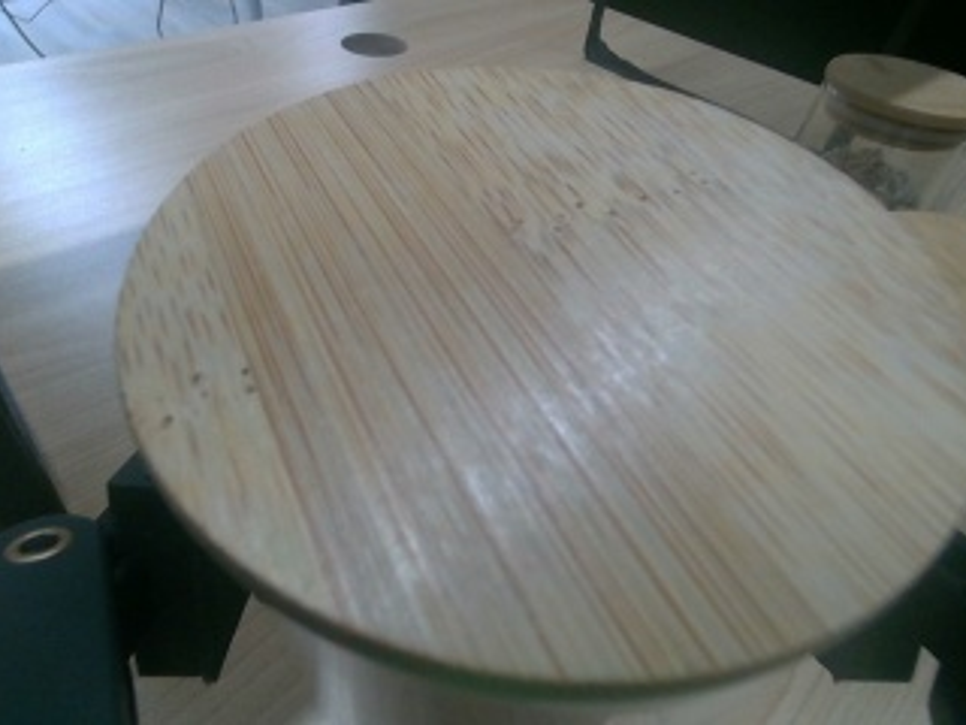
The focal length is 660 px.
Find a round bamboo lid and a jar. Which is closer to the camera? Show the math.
Round bamboo lid: pixel (550, 360), depth ≈ 5.7 cm
Jar: pixel (901, 113), depth ≈ 26.0 cm
Depths: 5.7 < 26.0
Closer to the camera: round bamboo lid
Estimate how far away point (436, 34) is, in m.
0.51
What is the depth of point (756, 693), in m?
0.17
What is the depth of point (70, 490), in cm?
19.6
